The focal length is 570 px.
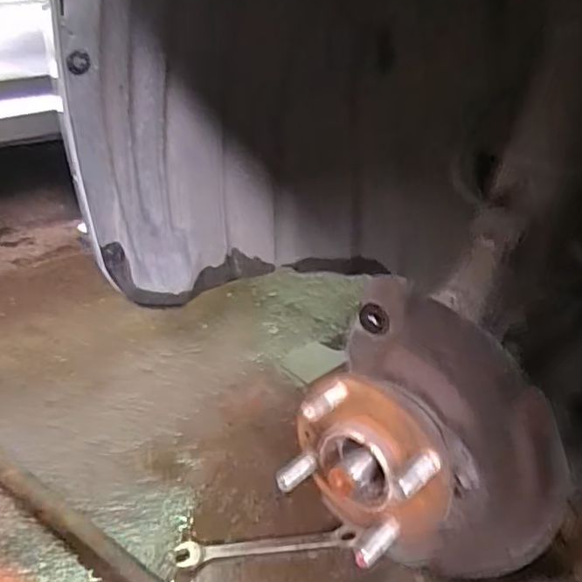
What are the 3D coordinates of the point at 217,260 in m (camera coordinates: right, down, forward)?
(-0.094, -0.038, 0.723)

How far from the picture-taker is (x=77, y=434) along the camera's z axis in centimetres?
93.0

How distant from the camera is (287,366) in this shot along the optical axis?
1070 millimetres

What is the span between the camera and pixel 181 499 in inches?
30.66

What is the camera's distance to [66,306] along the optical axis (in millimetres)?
1282

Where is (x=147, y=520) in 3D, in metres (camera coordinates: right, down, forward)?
(-0.191, 0.304, 0.746)

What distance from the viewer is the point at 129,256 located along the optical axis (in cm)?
61.4

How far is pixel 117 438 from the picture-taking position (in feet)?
2.96

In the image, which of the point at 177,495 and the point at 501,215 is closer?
the point at 501,215

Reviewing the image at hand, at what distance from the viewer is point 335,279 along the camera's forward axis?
53.06 inches

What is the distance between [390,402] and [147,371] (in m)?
0.78

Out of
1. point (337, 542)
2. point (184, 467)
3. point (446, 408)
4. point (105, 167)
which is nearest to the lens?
point (446, 408)

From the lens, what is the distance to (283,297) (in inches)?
50.86

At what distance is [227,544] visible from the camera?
2.317 ft

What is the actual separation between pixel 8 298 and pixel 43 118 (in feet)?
1.50

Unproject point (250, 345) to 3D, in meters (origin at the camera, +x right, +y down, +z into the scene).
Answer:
(-0.081, 0.110, 1.135)

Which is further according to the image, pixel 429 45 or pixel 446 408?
pixel 429 45

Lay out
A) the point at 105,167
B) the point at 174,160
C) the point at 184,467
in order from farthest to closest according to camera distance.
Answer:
the point at 184,467, the point at 174,160, the point at 105,167

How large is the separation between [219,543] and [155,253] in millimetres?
371

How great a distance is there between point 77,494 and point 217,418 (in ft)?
0.80

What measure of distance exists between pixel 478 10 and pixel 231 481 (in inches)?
25.75

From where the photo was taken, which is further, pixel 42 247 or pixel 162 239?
pixel 42 247

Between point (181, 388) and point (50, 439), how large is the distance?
0.23 m
